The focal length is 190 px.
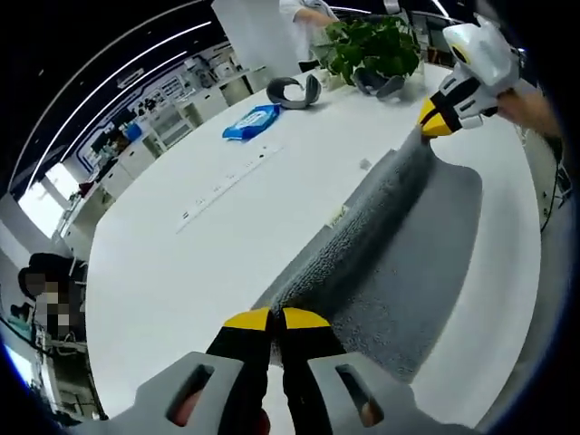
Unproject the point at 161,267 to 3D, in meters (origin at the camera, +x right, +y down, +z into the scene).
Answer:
(-0.217, 0.084, 0.287)

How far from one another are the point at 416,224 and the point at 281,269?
168 millimetres

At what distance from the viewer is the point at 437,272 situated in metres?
0.149

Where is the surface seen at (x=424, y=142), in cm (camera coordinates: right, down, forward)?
(18.9, -10.4, 18.9)

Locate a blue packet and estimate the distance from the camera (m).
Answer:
(252, 121), 0.483 m

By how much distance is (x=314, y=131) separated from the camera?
395mm

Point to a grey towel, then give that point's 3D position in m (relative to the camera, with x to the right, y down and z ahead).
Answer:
(408, 245), at (0.133, 0.026, 0.171)

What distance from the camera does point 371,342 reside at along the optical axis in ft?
0.430

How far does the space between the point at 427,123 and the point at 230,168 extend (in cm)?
38.2

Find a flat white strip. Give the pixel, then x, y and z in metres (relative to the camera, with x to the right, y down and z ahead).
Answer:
(227, 181), at (-0.114, -0.079, 0.374)

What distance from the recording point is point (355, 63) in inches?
16.50

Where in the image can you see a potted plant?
(372, 45)

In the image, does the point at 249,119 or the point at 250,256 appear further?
the point at 249,119

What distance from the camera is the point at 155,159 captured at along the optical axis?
196.9 centimetres

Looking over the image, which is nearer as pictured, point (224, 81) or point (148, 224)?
point (148, 224)

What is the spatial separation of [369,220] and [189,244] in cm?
27.8

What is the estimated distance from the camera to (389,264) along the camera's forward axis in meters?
0.168

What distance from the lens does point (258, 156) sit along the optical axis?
39.7cm

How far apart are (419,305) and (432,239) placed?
7.5 cm

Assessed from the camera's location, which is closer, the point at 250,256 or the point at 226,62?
the point at 250,256

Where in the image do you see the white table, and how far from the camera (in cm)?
(181,272), 26.7 cm

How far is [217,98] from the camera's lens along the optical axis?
6.802 feet
